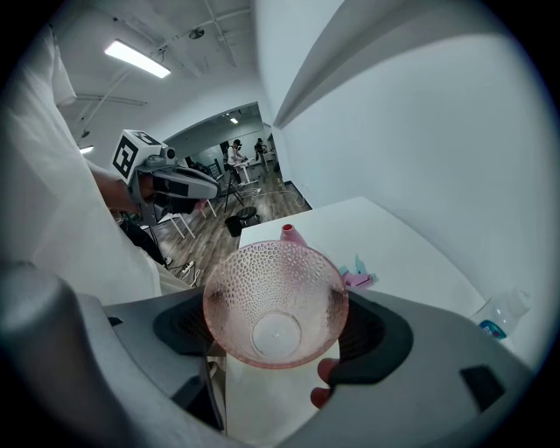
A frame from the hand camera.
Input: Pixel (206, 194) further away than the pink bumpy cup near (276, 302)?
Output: yes
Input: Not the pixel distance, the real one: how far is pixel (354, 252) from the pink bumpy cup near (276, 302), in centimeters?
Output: about 34.2 cm
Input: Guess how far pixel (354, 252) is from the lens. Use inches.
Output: about 13.3 in
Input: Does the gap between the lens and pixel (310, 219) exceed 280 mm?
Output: yes
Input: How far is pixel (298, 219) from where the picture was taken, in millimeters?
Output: about 556 mm
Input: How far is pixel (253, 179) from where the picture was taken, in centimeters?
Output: about 484.4 cm
